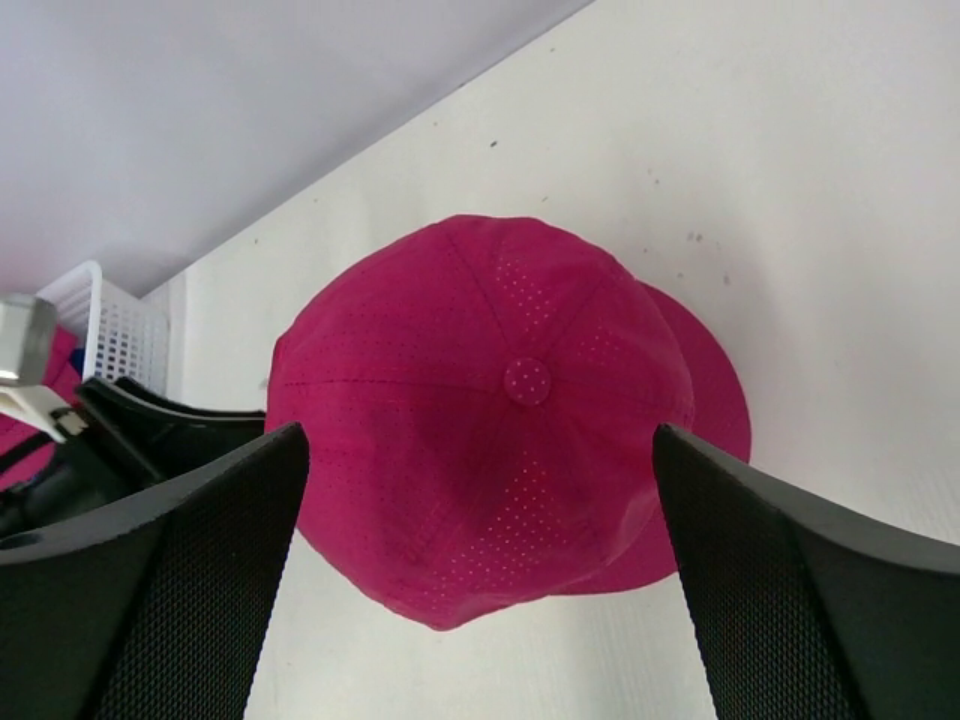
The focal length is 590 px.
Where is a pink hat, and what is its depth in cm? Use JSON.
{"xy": [482, 381], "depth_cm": 18.1}
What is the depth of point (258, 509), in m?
0.117
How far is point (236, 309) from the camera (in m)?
0.661
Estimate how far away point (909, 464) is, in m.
0.297
